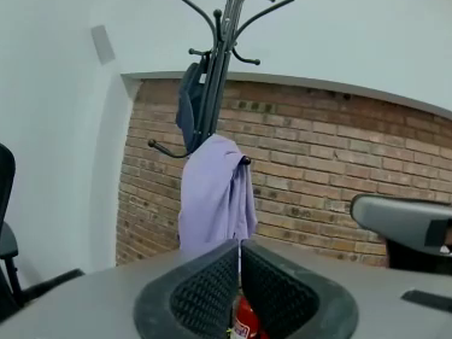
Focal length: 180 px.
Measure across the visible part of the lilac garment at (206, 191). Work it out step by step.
Actual size ≈ 16.6 cm
Edge pixels: (181, 194), (251, 186)
Apparent size = sqrt((251 - 181)^2 + (194 - 186)^2) = 70 px
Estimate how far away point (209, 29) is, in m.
0.804
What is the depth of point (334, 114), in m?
0.777
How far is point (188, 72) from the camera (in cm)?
49.8
